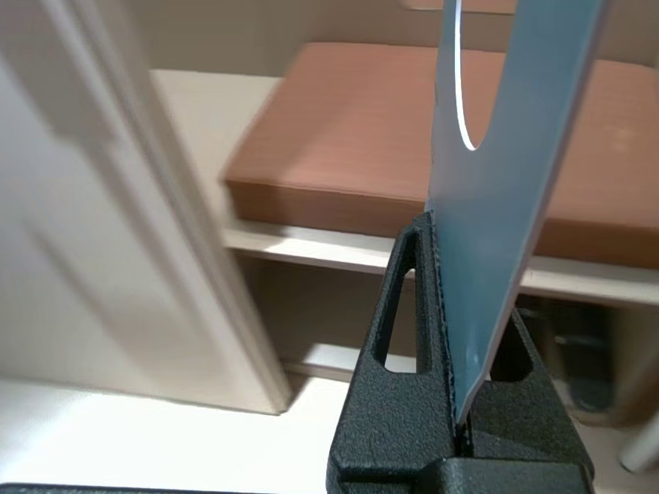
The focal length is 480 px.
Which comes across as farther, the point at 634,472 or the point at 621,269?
the point at 634,472

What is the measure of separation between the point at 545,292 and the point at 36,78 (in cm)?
63.8

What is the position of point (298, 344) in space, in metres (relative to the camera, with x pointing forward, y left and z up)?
(1.043, 0.062, -0.212)

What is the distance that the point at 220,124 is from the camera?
98.0 centimetres

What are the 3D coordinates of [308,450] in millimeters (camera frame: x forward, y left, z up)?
(951, 39, -405)

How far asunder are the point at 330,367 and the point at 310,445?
158mm

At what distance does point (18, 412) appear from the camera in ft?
3.629

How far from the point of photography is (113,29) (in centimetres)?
45.5

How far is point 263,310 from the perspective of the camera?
1110 millimetres

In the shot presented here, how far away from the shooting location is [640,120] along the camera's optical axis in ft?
2.303

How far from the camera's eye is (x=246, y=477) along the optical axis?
0.939 meters

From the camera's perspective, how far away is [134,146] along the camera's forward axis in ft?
1.722

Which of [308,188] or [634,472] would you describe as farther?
[634,472]

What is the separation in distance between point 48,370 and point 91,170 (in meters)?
0.691

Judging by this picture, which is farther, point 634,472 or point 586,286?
point 634,472

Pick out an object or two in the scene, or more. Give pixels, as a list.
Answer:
- sign (499, 210)

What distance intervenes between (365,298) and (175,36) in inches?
27.87

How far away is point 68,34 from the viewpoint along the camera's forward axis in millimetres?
444
